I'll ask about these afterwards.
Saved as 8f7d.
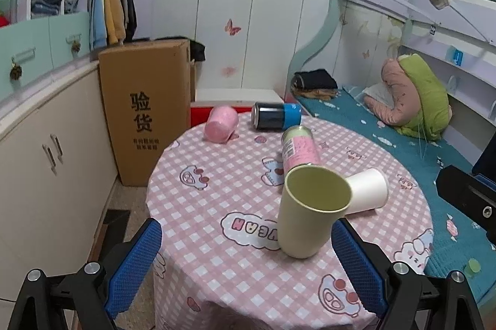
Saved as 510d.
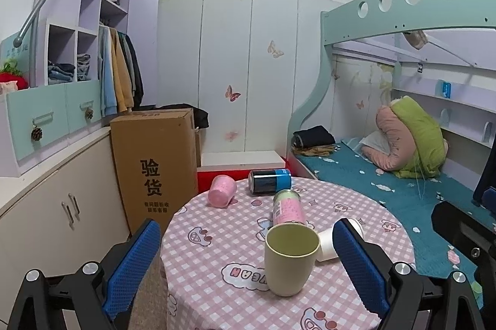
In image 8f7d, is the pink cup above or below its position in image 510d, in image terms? above
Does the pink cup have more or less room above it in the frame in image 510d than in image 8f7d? more
